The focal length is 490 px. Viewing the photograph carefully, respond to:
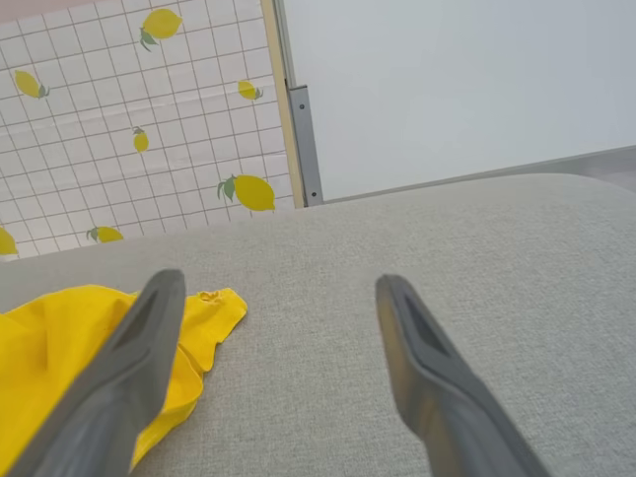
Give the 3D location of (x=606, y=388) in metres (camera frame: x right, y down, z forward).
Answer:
(0.155, 0.081, 0.276)

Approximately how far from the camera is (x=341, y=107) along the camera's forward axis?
1.157 meters

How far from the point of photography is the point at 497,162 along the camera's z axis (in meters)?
1.270

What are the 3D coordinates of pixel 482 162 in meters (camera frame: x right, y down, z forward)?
(0.409, -0.191, 1.265)

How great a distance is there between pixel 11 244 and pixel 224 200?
492 millimetres

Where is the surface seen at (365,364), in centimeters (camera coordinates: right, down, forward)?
(2.9, 7.6, 30.0)

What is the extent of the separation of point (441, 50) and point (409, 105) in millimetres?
135

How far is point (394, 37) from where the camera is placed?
1.103 m

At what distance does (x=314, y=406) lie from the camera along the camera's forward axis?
274 millimetres

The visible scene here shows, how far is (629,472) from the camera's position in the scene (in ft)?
0.771

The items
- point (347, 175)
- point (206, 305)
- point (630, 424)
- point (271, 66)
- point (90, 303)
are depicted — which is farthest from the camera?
point (347, 175)

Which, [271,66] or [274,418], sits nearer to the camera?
[274,418]

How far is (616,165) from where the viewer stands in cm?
139.9

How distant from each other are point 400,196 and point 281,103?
1.665 ft

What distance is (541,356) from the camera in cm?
29.8

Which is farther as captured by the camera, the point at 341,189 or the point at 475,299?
the point at 341,189

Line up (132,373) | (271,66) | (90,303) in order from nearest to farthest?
(132,373)
(90,303)
(271,66)

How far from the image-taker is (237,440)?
25.9 cm

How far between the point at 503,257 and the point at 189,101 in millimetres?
724

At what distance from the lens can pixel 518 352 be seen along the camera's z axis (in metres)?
0.302

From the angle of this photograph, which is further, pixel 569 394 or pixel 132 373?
pixel 569 394

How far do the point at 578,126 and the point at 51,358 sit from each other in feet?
4.286

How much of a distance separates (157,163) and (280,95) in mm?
288
